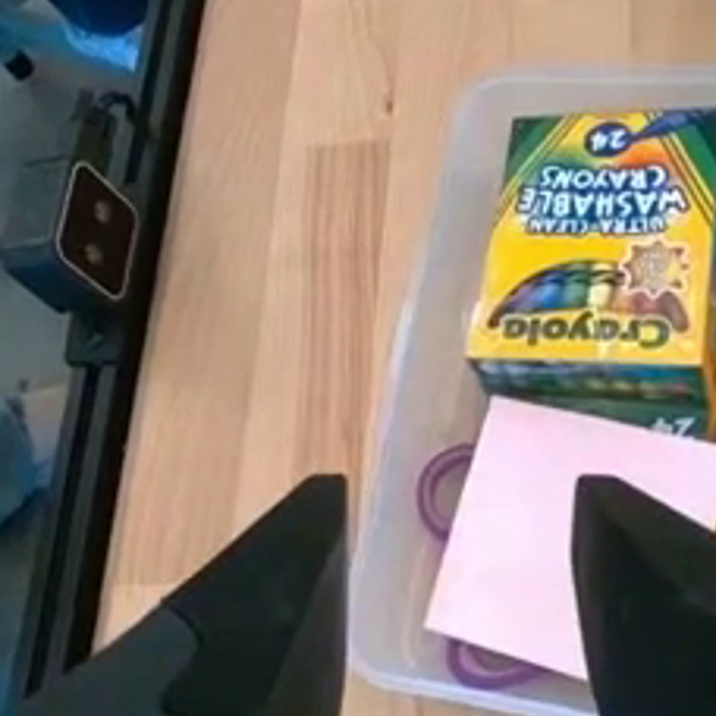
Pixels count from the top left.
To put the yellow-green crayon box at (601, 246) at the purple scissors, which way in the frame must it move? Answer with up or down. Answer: Down.
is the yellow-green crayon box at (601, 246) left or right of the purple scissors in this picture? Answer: Right.
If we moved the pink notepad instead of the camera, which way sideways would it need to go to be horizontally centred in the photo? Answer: Left.
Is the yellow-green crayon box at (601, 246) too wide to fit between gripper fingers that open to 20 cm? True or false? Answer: False.
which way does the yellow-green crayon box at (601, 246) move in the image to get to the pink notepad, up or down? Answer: Down.
